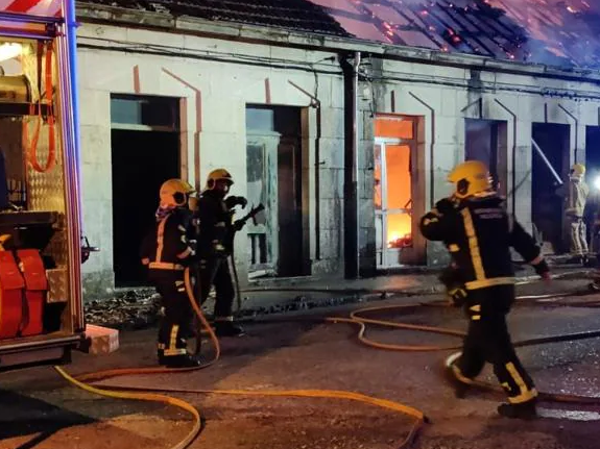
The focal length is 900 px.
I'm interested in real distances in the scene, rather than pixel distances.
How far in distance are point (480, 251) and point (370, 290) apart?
19.6ft

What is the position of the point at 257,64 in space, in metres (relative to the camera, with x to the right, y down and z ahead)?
(-0.55, -2.10, 11.68)

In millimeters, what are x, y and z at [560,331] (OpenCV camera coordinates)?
(2443, 1005, 8302)

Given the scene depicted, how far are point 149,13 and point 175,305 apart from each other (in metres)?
4.58

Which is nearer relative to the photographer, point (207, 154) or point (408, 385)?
point (408, 385)

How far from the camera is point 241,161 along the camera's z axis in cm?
1161

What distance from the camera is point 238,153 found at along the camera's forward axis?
11554 mm

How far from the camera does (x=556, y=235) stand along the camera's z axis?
618 inches

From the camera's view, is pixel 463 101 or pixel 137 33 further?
pixel 463 101

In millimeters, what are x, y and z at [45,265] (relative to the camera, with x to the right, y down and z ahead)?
(-1421, 222, 5162)

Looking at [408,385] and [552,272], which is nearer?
[408,385]

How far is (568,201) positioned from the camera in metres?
14.9

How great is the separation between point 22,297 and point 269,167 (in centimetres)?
758

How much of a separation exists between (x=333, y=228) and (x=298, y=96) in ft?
6.30

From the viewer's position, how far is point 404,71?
1319 centimetres

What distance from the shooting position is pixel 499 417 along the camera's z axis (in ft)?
18.2

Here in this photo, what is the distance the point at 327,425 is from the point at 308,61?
746 centimetres

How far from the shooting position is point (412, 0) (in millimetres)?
15467

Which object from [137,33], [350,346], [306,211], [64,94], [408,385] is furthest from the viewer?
[306,211]

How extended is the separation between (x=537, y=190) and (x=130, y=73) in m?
8.16

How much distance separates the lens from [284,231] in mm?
12586

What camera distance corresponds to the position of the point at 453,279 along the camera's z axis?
18.5 feet

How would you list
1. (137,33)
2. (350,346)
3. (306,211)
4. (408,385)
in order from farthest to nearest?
(306,211), (137,33), (350,346), (408,385)
